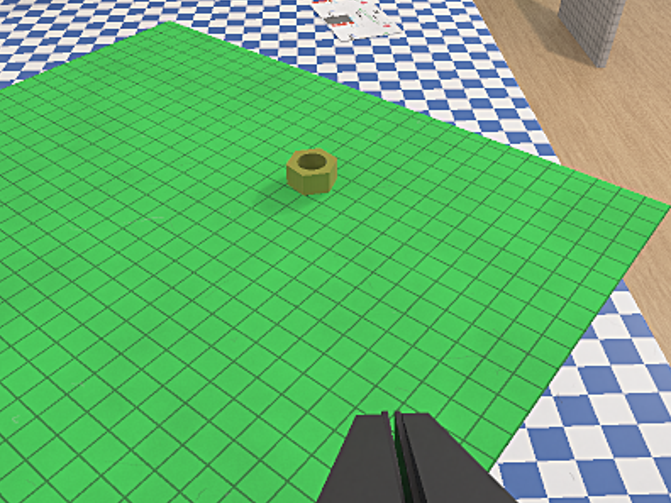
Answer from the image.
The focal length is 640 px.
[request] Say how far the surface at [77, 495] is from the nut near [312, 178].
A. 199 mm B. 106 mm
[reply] A
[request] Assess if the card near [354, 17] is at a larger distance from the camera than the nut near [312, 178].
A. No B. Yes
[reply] B
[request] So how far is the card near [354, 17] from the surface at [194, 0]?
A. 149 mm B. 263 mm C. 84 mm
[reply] A
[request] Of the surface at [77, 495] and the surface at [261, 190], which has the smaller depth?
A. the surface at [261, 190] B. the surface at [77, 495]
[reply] B
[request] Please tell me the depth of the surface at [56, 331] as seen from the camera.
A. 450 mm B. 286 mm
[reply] B
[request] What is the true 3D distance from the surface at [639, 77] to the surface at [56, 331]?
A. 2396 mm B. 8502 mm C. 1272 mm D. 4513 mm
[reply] A
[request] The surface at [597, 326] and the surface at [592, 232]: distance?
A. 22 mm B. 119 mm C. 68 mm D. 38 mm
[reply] C
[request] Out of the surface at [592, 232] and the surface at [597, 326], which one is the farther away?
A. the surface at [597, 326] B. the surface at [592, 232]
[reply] B
